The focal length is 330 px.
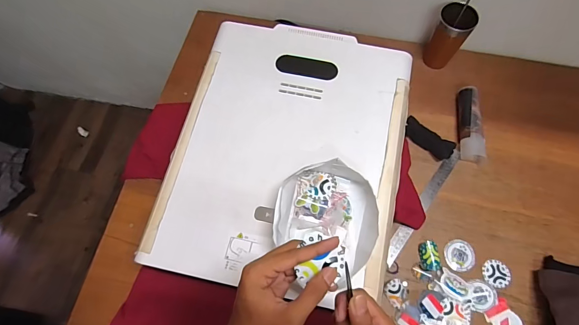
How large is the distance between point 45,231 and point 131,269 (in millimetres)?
1119

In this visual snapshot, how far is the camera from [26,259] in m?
1.496

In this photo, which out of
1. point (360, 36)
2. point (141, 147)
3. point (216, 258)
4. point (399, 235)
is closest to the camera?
point (216, 258)

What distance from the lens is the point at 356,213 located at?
0.547 metres

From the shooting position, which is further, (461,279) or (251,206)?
(461,279)

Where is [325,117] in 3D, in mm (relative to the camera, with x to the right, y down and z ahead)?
(68, -84, 620)

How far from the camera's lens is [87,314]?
655 millimetres

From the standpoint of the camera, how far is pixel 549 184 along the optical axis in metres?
0.724

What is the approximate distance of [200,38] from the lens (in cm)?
91.9

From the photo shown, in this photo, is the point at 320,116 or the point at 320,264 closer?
the point at 320,264

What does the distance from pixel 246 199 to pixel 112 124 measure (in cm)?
147.7

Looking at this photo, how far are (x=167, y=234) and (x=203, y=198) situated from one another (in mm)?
82

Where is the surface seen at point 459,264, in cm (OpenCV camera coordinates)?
(35.3, 21.1, 67.4)

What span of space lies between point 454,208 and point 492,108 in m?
0.268

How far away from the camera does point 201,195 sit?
572mm

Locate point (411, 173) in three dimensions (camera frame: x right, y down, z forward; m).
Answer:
(0.272, 0.024, 0.734)

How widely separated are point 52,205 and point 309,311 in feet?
5.505

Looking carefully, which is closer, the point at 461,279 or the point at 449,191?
the point at 461,279

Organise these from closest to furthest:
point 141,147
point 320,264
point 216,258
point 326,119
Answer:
point 320,264, point 216,258, point 326,119, point 141,147

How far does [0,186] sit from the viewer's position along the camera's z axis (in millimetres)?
1619

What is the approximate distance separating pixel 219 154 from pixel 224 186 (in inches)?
2.44

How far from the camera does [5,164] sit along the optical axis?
1.639 meters

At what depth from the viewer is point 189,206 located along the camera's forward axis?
0.566 meters
